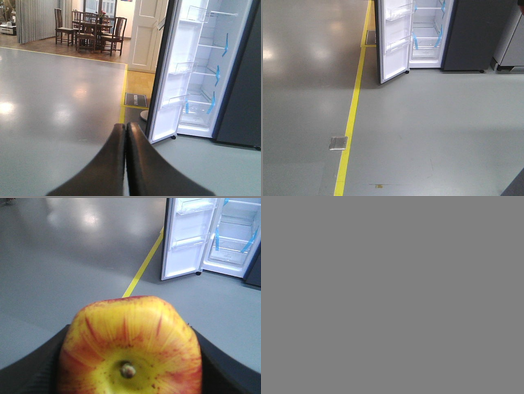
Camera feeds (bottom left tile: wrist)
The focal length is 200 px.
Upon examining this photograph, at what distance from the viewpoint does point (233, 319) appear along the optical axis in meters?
1.497

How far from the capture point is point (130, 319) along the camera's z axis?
0.279 feet

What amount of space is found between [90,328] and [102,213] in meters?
2.958

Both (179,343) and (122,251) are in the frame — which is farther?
(122,251)

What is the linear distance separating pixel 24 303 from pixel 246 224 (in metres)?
2.040

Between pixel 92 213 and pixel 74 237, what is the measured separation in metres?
0.635

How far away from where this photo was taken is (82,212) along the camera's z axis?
2859 millimetres

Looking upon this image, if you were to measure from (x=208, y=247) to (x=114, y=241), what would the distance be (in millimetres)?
1074

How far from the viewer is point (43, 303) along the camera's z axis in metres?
1.695

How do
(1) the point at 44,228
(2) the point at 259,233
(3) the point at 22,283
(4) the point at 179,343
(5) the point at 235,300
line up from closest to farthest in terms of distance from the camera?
1. (4) the point at 179,343
2. (2) the point at 259,233
3. (5) the point at 235,300
4. (3) the point at 22,283
5. (1) the point at 44,228

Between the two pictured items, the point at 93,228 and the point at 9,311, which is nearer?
the point at 9,311

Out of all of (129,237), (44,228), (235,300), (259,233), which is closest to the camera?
(259,233)

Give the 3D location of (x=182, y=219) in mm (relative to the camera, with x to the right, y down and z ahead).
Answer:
(353, -470, 1361)

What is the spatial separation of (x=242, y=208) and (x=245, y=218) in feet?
0.321

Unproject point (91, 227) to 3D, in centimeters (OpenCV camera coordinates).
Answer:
(-47.7, -78.1, 255.3)

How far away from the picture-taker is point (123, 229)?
8.119 ft

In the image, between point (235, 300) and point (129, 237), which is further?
point (129, 237)

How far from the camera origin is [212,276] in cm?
182.5

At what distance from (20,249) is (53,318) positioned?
1.167 meters

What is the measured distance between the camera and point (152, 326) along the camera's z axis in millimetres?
85

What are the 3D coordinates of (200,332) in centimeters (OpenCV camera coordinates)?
(49.4, 30.3, 141.0)

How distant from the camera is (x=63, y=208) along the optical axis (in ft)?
9.817

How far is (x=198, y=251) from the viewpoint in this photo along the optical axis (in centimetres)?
164.0
